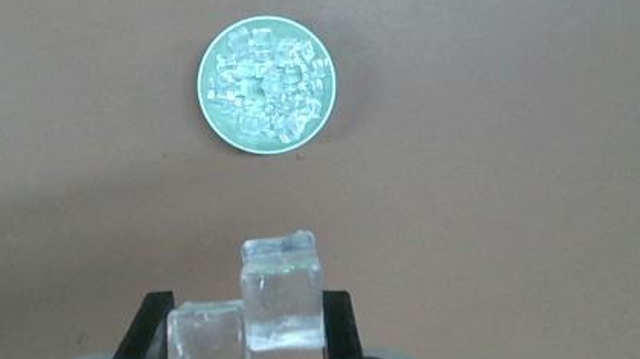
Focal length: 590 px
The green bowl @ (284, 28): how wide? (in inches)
5.4in

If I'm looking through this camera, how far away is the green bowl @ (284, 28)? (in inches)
23.0in

